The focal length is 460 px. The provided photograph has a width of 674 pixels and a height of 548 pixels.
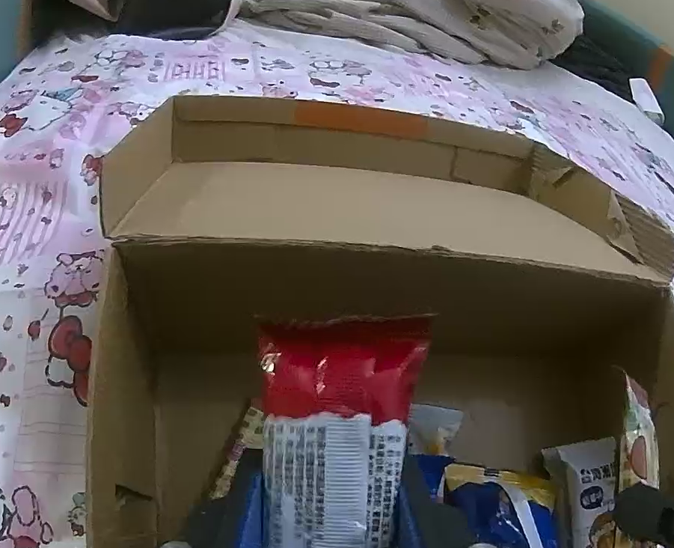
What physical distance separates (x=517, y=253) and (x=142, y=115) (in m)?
0.412

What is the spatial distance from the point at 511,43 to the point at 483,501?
0.960 metres

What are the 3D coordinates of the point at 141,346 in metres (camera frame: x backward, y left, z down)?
(-0.188, 0.086, 0.030)

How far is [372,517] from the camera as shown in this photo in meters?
0.093

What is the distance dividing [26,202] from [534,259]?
1.296 feet

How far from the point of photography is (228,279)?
0.178 metres

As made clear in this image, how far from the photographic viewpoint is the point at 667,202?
614 mm

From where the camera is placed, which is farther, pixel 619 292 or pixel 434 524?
pixel 619 292

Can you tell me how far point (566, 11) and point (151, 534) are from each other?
111.5 cm

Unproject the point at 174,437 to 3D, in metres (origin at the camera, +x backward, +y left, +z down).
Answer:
(-0.214, 0.083, 0.081)

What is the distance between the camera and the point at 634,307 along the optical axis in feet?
0.748

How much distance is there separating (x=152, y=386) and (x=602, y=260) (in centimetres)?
24.2

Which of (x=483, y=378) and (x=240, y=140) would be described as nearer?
(x=483, y=378)

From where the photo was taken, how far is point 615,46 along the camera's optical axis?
102.4 centimetres

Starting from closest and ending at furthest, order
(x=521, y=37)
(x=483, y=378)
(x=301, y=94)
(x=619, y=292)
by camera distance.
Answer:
(x=619, y=292) < (x=483, y=378) < (x=301, y=94) < (x=521, y=37)

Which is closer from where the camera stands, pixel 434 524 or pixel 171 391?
pixel 434 524

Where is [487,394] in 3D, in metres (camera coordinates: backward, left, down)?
(-0.265, -0.093, 0.072)

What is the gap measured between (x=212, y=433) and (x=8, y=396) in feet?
0.457

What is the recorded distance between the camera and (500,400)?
0.868 ft

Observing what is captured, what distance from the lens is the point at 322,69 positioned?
2.139 feet

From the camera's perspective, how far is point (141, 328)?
188 mm

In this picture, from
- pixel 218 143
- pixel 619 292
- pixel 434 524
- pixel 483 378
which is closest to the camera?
pixel 434 524

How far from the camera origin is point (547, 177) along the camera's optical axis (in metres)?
0.342
